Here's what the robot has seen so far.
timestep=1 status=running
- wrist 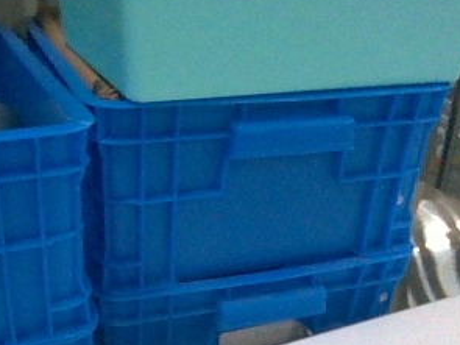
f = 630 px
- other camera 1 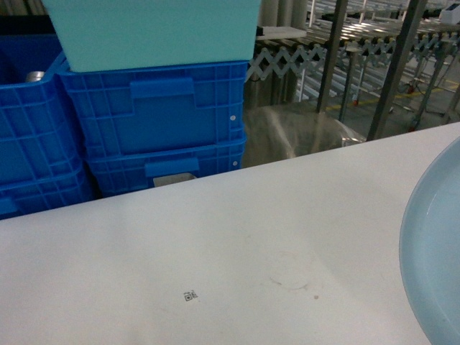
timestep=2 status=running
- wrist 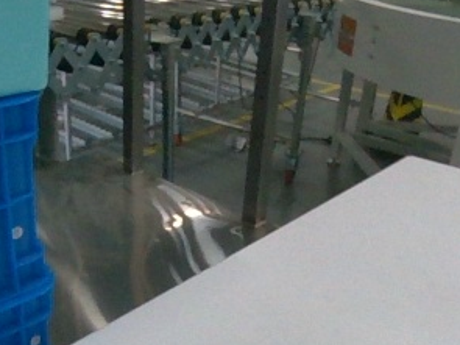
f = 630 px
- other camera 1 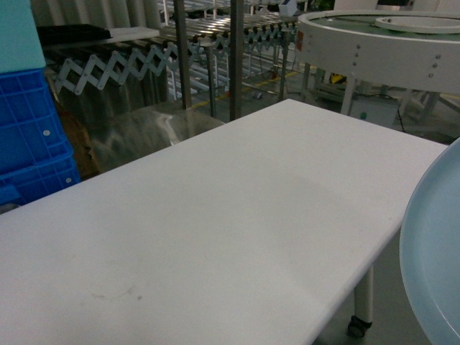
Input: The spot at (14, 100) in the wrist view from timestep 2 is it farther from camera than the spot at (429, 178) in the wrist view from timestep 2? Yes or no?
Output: No
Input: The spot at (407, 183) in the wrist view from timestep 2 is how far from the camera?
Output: Maybe 35.9 inches.
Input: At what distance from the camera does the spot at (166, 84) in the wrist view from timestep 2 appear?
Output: Around 76.7 inches.
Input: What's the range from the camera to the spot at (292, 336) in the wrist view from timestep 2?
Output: Maybe 21.8 inches.
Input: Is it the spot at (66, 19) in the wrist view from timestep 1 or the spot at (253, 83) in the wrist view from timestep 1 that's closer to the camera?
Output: The spot at (253, 83) in the wrist view from timestep 1 is nearer the lens.
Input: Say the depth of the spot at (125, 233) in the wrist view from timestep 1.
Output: Looks like 19.2 inches.
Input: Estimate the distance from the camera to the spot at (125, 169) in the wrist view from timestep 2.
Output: 63.9 inches.
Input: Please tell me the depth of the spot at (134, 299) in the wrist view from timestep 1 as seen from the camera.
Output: 19.8 inches or so.
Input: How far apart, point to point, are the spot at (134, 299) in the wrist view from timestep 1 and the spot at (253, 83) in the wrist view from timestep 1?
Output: Just about 7.6 inches.
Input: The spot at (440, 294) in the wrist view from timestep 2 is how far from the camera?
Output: 25.4 inches or so.
